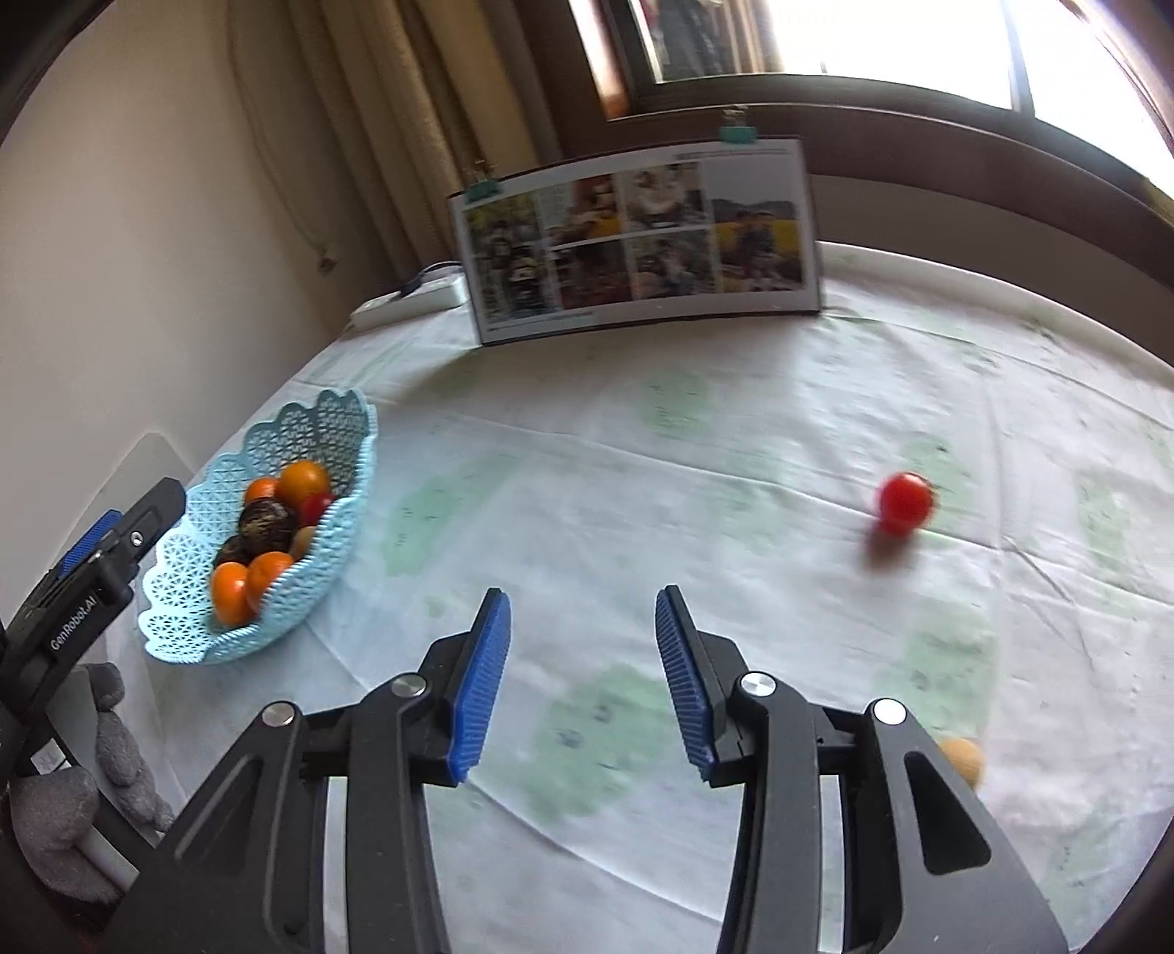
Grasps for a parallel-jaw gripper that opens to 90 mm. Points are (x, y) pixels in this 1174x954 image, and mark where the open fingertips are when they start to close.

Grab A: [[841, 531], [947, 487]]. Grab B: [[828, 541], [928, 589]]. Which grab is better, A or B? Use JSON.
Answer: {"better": "A", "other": "misses"}

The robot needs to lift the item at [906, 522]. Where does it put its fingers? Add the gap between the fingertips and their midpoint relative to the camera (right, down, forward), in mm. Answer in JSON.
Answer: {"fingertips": [[856, 491], [947, 536]], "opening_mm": 49, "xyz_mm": [141, 12, 163]}

